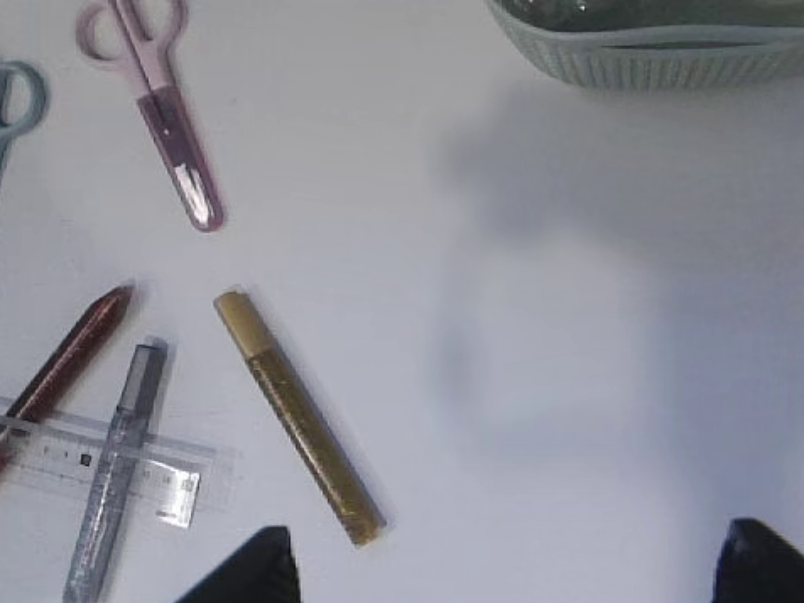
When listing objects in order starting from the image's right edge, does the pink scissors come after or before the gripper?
after
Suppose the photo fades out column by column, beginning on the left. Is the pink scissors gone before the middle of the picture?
yes
